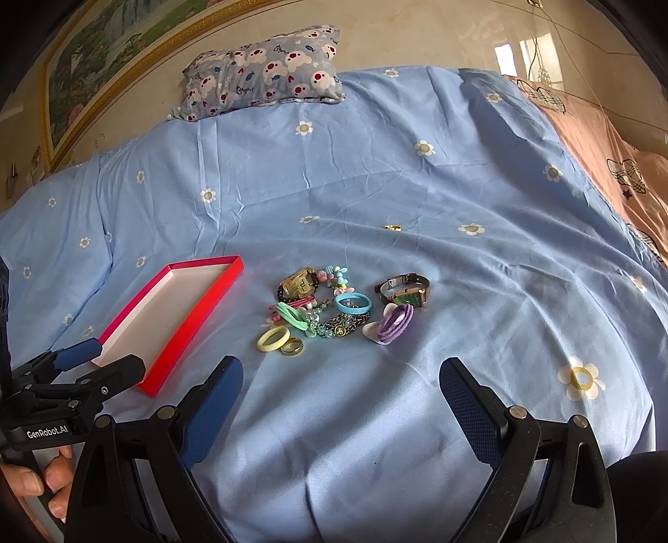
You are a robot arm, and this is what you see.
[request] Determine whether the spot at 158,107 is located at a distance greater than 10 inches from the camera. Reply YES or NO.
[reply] YES
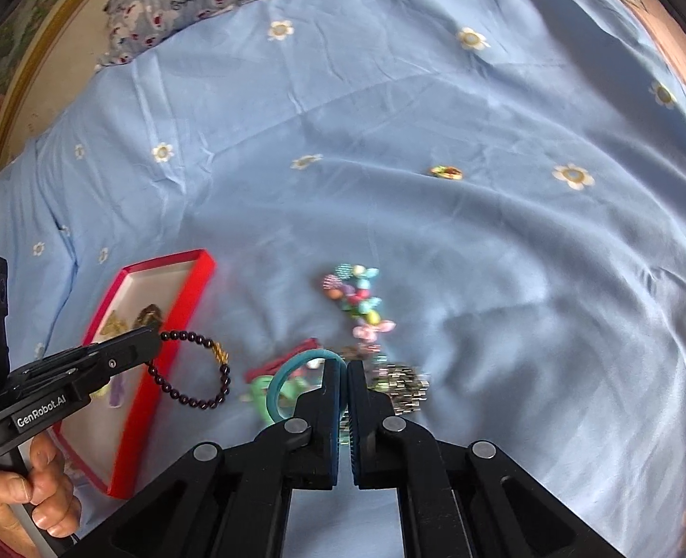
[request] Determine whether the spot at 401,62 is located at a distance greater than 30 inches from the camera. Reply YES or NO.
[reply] NO
